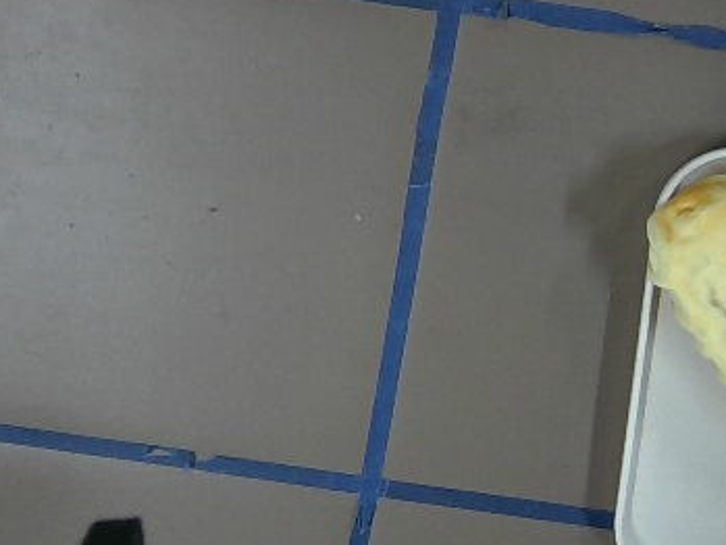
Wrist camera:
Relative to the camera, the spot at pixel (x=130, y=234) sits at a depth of 0.453 m.
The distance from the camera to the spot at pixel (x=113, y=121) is 0.436 m.
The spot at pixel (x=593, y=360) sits 0.468 m from the camera.
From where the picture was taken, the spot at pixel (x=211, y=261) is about 0.456 m away.
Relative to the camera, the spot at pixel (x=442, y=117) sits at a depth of 0.433 m.
